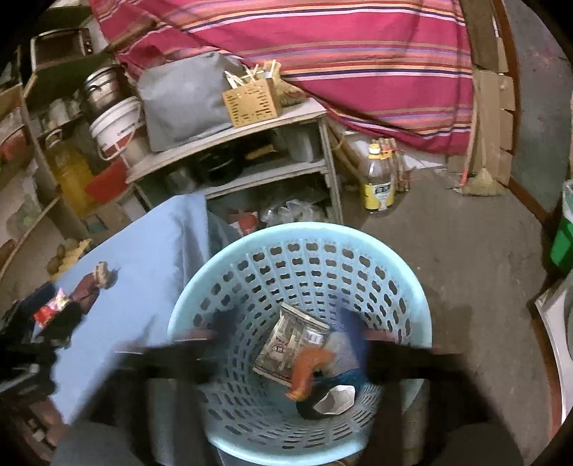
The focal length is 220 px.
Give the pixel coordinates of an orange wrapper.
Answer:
(307, 369)

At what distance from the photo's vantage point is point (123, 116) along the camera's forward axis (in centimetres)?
68.0

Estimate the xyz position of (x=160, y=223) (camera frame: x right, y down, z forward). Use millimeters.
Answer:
(-272, -26, 414)

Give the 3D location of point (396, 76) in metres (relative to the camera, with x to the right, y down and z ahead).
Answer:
(0.502, -0.727, 0.721)

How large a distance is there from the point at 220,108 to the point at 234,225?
500mm

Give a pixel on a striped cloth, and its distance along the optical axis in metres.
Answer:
(340, 53), 0.675 metres

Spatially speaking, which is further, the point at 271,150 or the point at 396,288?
the point at 271,150

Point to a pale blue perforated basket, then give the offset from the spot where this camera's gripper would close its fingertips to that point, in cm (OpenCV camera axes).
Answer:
[297,229], offset (1.0, -4.4, 13.3)

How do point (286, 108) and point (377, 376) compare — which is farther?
point (286, 108)

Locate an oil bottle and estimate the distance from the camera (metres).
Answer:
[377, 186], 0.869 metres

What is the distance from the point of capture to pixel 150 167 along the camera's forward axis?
65.6cm

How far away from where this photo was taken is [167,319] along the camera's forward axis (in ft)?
0.731

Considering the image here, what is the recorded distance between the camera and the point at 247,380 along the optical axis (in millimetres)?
264

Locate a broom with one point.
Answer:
[480, 182]

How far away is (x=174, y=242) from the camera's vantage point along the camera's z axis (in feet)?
1.139

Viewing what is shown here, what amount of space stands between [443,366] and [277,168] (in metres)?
0.784

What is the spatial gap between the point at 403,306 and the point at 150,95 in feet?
3.120

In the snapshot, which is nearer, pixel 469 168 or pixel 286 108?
pixel 286 108

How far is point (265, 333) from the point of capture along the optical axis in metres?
0.341

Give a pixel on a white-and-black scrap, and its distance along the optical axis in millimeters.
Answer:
(332, 398), 245 millimeters

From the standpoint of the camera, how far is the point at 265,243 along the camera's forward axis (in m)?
0.272

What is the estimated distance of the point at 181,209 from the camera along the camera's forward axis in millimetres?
445

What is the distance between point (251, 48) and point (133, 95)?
2.014 feet
